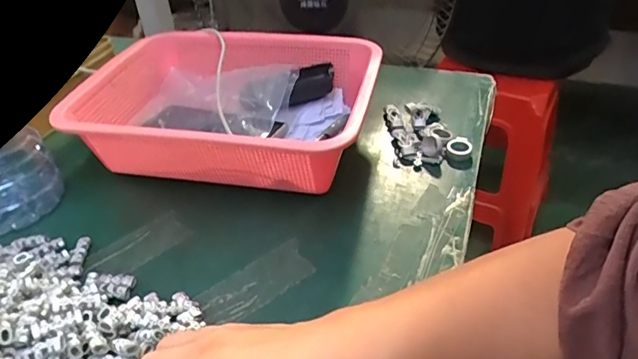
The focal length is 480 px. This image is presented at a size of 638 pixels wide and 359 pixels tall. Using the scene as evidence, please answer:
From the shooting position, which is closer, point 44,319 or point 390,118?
point 44,319

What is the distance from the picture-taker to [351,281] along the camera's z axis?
38.3cm

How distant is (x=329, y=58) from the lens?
555 mm

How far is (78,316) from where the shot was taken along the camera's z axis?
1.055 ft

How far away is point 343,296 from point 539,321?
144mm

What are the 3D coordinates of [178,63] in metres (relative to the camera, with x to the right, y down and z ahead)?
(-0.175, -0.145, 0.595)

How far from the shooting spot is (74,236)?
443 millimetres

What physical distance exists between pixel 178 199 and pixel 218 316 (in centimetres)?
15.2

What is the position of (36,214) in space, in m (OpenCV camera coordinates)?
(-0.277, 0.035, 0.469)

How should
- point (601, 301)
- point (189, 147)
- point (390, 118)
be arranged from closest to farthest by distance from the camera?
1. point (601, 301)
2. point (189, 147)
3. point (390, 118)

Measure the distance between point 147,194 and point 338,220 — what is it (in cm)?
19.9

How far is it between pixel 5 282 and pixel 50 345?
8.4cm

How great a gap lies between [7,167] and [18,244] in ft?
0.241

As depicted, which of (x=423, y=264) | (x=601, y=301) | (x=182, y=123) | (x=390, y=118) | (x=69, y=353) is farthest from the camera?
(x=390, y=118)

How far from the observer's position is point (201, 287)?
38.9 centimetres

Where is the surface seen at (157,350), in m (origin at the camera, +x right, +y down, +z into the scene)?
(-0.093, 0.099, 0.276)

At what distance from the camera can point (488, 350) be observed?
0.287m

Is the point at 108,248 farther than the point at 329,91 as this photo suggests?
No

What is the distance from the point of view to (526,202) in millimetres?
1223

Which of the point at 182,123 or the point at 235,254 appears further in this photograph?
the point at 182,123

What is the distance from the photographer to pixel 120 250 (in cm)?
42.3

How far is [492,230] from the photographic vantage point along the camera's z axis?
1.263 metres

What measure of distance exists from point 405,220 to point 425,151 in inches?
3.74
